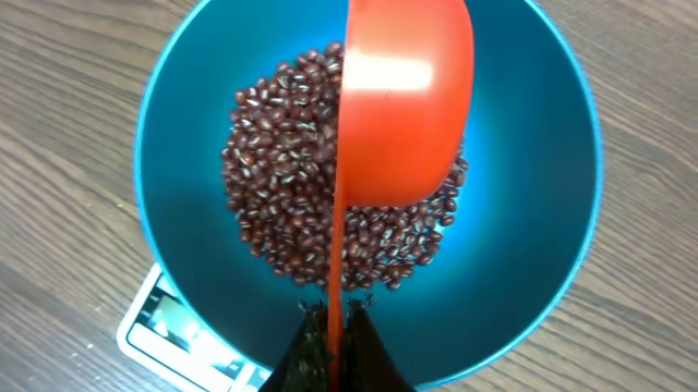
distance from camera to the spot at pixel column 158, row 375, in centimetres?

about 21.4 cm

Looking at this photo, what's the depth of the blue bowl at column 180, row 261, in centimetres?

about 12.7 cm

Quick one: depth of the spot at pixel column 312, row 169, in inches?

about 6.6 in

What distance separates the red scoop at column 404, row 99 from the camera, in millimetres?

about 90 mm

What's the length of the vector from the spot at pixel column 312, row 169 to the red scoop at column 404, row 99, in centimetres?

about 8.3 cm

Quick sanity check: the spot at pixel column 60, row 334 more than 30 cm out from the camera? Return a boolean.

false

